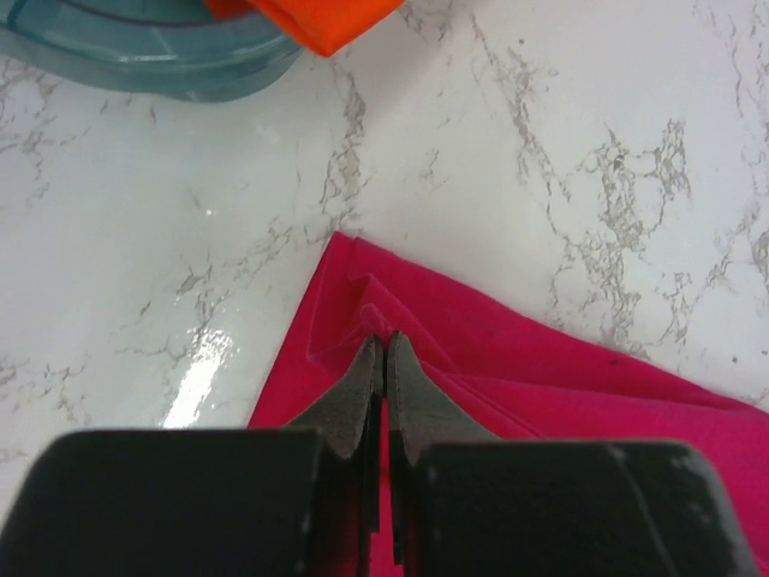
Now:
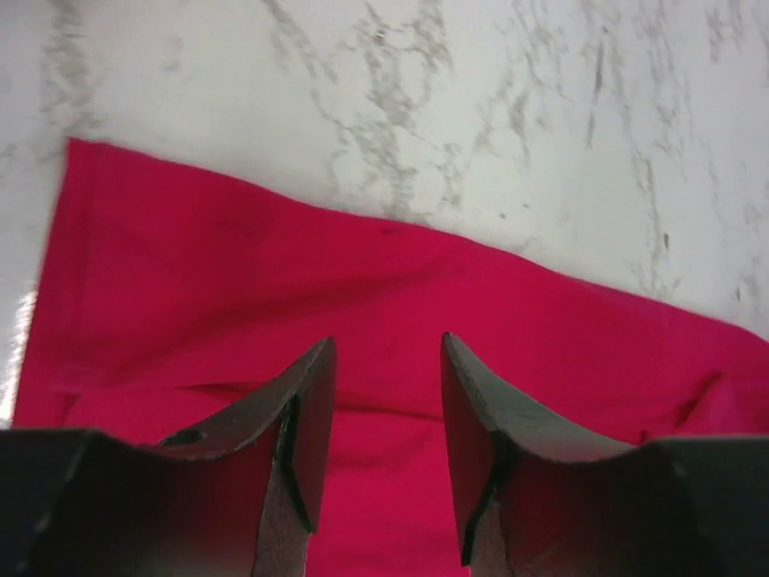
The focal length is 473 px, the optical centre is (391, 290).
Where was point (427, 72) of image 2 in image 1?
[663, 198]
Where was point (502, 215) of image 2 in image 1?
[735, 359]
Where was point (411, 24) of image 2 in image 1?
[651, 151]
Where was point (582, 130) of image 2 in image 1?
out of view
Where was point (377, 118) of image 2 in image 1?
[607, 238]
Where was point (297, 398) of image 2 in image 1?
on the gripper
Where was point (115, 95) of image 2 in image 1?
[377, 194]
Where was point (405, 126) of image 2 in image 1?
[634, 250]
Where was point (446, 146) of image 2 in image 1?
[676, 274]
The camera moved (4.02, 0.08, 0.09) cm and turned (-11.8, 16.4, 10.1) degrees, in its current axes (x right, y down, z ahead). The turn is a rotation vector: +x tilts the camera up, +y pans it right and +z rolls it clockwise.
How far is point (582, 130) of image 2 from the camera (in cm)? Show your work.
Same point in image 1: out of view, so can't triangulate
Depth ≈ 35.5 cm
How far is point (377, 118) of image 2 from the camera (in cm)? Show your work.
Same point in image 1: (607, 238)
Lens distortion: small
Without the rotation = (607, 238) rotated by (11.8, -16.4, -10.1) degrees = (445, 119)
Shift in x = 445 - 377 = 68 px
Pixels from centre = 445 - 391 = 54 px
Depth = (focal length × move right - pixels from centre × move ahead) / shift = (473 × 4.02 - 54 × 0.09) / 68 = (1901.46 - 4.86) / 68 = 1896.6 / 68 = 27.9 cm
